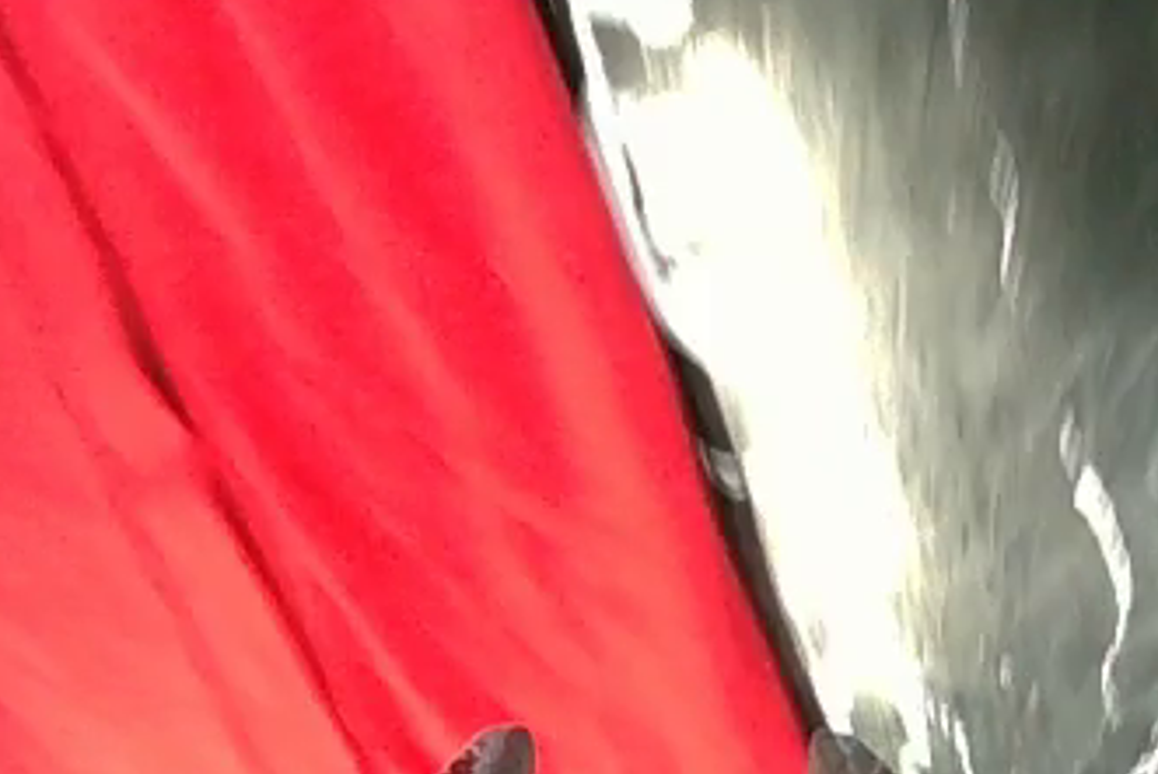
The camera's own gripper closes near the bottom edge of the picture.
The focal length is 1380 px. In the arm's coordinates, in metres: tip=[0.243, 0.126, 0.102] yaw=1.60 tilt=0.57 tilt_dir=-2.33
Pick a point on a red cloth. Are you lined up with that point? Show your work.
Red cloth: at (75, 99)
Where the gripper would land: (910, 450)
Gap right in the picture ≈ -0.161 m
Gap up in the picture ≈ 0.049 m
Picture right, in the arm's axes = (cos(yaw), sin(yaw)) = (cos(1.60), sin(1.60)) = (-0.029, 1.000)
Picture up, in the arm's axes = (-sin(yaw), cos(yaw)) = (-1.000, -0.029)
Move = gap right · picture right + gap up · picture up = -0.161 · (-0.029, 1.000) + 0.049 · (-1.000, -0.029) = (-0.044, -0.162) m
Goal = tip + move = (0.243, 0.126) + (-0.044, -0.162) = (0.199, -0.036) m
Length of the move = √((-0.044)² + (-0.162)²) = 0.168 m
Lined up (within 0.02 m)? 0.168 ≥ 0.02, so no
